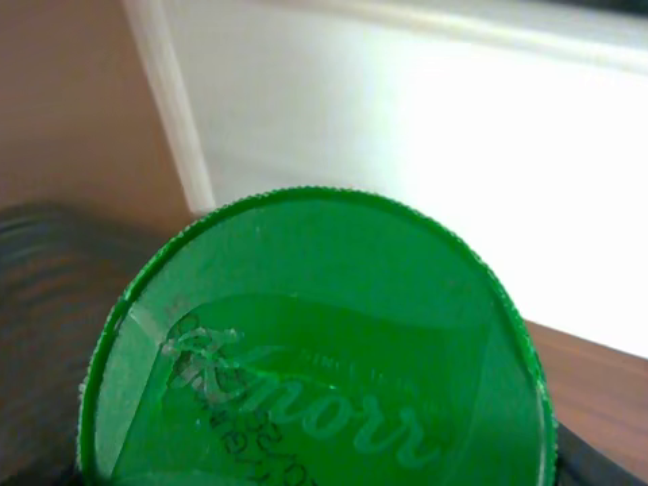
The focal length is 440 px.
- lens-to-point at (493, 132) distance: 476 millimetres
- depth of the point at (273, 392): 67 millimetres
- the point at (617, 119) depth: 422 millimetres
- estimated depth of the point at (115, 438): 65 millimetres
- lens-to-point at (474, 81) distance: 449 millimetres
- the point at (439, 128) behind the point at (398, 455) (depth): 433 millimetres
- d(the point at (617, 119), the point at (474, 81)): 140 millimetres
